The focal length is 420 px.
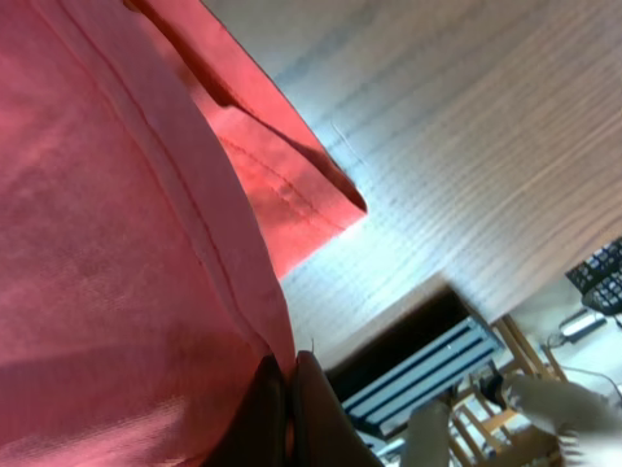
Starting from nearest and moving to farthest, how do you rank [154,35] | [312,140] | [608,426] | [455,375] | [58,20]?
[58,20], [154,35], [312,140], [455,375], [608,426]

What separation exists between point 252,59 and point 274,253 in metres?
0.078

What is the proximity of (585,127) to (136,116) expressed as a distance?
20.2 cm

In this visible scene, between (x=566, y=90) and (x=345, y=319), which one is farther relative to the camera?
(x=345, y=319)

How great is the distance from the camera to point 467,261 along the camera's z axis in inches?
9.59

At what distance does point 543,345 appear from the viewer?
2133 millimetres

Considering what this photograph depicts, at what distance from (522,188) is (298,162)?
126 millimetres

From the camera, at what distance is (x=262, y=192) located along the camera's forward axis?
166 millimetres

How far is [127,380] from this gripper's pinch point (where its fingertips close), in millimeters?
70

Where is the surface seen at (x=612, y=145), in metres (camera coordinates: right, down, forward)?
(0.151, -0.044, 0.219)

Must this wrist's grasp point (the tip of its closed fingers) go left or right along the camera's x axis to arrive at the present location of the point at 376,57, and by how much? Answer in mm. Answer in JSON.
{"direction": "right", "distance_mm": 30}

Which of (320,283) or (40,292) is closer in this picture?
(40,292)

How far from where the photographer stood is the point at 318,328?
24.3cm

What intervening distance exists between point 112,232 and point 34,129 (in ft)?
0.116

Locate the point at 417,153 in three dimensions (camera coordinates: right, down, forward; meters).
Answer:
(0.046, -0.035, 0.187)

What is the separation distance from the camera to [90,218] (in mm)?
122

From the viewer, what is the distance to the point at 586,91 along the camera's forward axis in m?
0.192

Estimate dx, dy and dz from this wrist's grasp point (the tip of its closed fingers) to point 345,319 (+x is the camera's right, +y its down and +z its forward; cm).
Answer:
(2.6, 1.5, 15.0)

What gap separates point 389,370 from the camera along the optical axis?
257mm

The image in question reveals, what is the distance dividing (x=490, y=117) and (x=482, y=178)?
3.2 centimetres

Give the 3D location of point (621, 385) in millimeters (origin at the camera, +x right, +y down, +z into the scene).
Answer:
(1832, 901, 2587)

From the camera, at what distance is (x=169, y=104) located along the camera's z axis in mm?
105

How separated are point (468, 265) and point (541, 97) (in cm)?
9.8

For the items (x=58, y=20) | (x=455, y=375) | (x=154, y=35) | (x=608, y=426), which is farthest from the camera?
(x=608, y=426)

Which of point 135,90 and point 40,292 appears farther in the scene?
point 40,292

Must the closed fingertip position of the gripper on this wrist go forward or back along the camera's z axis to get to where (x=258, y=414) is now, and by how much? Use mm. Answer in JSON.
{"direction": "back", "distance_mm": 29}

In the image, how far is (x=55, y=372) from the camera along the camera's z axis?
136 mm
